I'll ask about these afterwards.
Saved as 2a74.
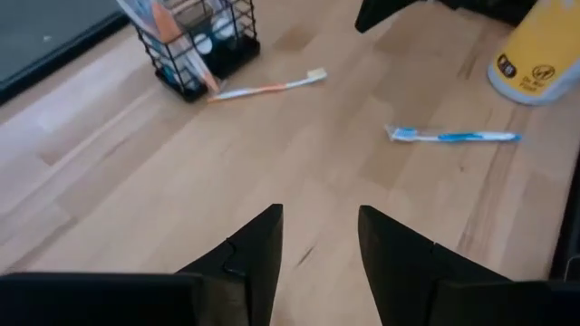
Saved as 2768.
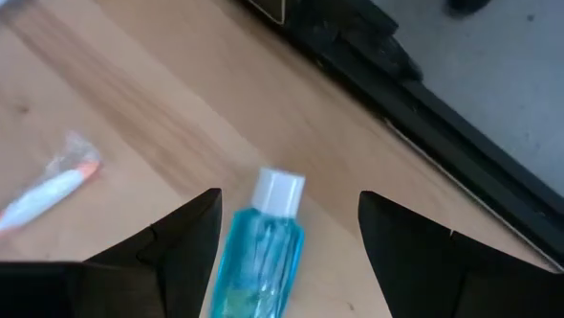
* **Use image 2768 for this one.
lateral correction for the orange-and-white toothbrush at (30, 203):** left
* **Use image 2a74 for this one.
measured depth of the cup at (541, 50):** 380 millimetres
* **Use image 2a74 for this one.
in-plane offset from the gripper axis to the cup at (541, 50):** 314 millimetres to the right, then 68 millimetres up
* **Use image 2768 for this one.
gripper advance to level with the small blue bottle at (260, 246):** 19 millimetres
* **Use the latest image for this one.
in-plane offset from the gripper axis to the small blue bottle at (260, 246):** 10 millimetres to the left, then 33 millimetres down
